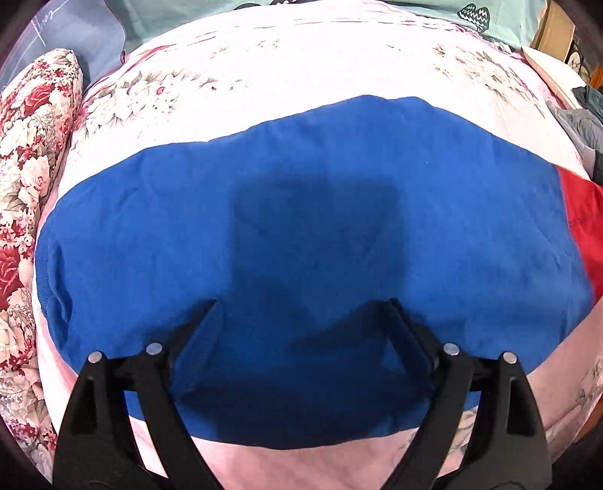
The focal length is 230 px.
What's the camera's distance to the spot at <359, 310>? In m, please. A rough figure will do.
Maybe 0.11 m.
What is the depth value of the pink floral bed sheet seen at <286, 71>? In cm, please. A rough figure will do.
Estimated at 20 cm.
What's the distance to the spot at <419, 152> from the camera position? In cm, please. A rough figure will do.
Looks like 12 cm.
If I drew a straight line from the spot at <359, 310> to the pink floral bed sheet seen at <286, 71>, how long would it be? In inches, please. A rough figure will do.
I'd say 9 in.
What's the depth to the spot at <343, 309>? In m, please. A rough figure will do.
I'd say 0.11 m.
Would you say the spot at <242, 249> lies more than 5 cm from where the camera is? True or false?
True.
